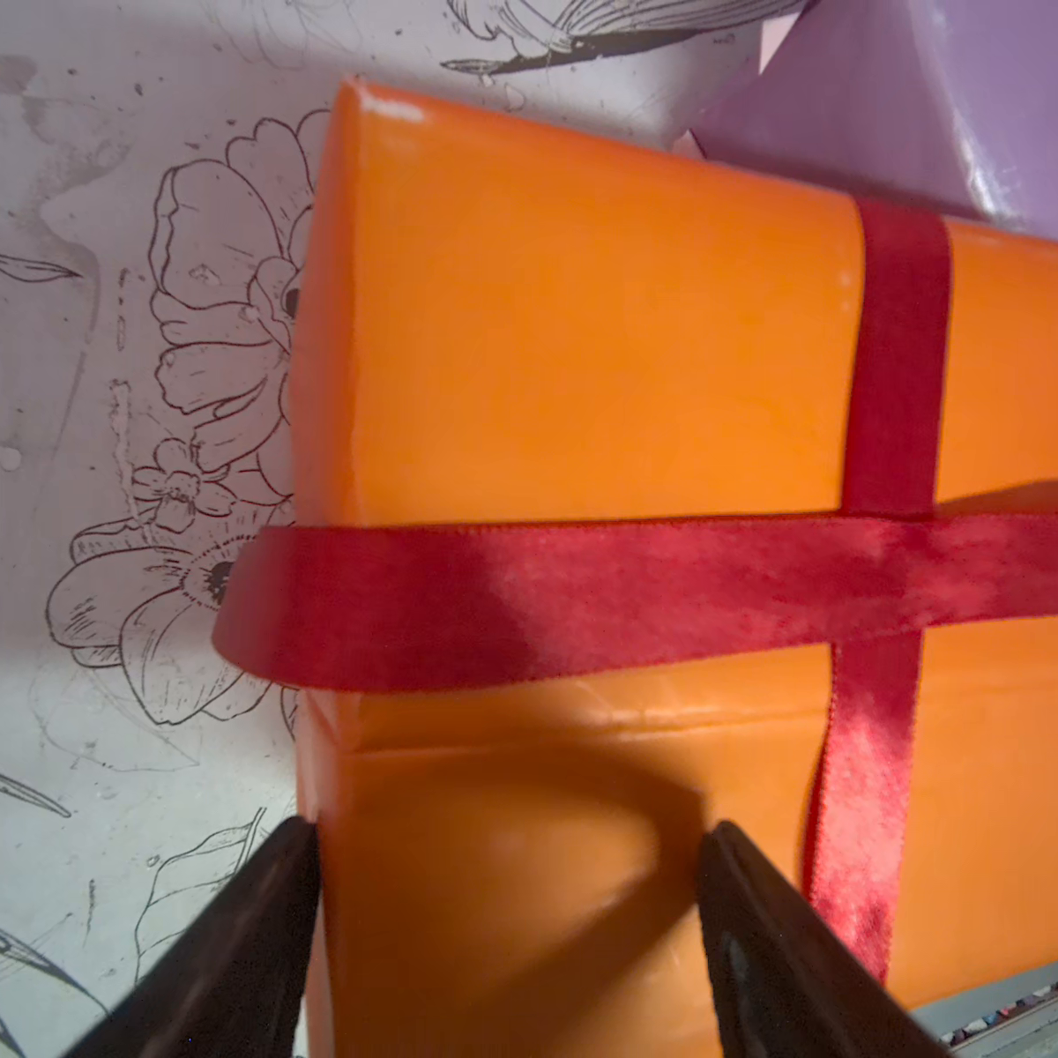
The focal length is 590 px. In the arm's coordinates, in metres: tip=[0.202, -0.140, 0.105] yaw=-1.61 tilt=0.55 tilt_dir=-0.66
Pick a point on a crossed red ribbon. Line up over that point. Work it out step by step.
Crossed red ribbon: pixel (698, 588)
Going straight down, the gripper lands at: (510, 854)
Gap right in the image ≈ 0.025 m
Gap up in the image ≈ 0.040 m
Image right, in the arm's axes = (cos(yaw), sin(yaw)) = (cos(-1.61), sin(-1.61)) = (-0.039, -0.999)
Image up, in the arm's axes = (-sin(yaw), cos(yaw)) = (0.999, -0.039)
Move = gap right × image right + gap up × image up = 0.025 × (-0.039, -0.999) + 0.040 × (0.999, -0.039) = (0.039, -0.027) m
Target = tip + move = (0.202, -0.140) + (0.039, -0.027) = (0.241, -0.167) m
Length of the move = √(0.039² + (-0.027)²) = 0.047 m
Lined up already (within 0.02 m)? 0.047 ≥ 0.02, so no
